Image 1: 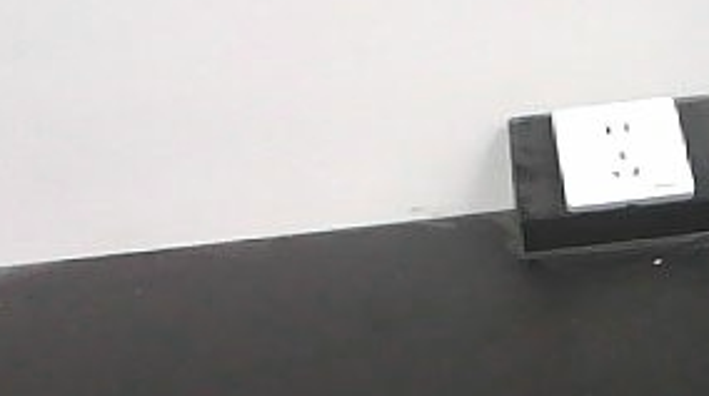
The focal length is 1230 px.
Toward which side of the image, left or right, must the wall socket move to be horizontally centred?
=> Left.
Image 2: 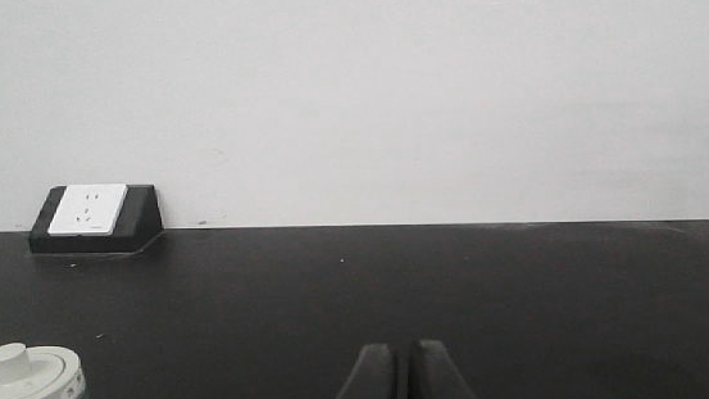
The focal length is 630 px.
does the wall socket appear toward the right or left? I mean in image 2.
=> Left.
